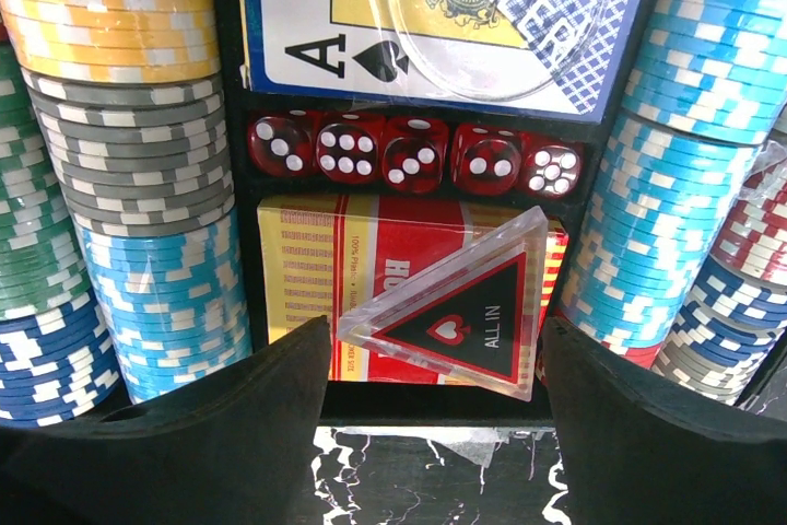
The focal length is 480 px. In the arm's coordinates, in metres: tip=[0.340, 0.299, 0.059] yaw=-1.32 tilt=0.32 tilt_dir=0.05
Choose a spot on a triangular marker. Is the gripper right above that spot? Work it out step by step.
Triangular marker: pixel (455, 322)
Spot straight below the gripper: (416, 323)
Error right in the image ≈ 0.012 m
Error up in the image ≈ 0.002 m
Image right, in the arm's axes = (cos(yaw), sin(yaw)) = (cos(-1.32), sin(-1.32)) = (0.248, -0.969)
Image up, in the arm's axes = (-sin(yaw), cos(yaw)) = (0.969, 0.248)
Move = error right × image right + error up × image up = 0.012 × (0.248, -0.969) + 0.002 × (0.969, 0.248) = (0.005, -0.011) m
New position = tip + move = (0.340, 0.299) + (0.005, -0.011) = (0.345, 0.288) m
Distance to move = √(0.005² + (-0.011)²) = 0.012 m
Lined up (within 0.02 m)? 0.012 < 0.02, so yes
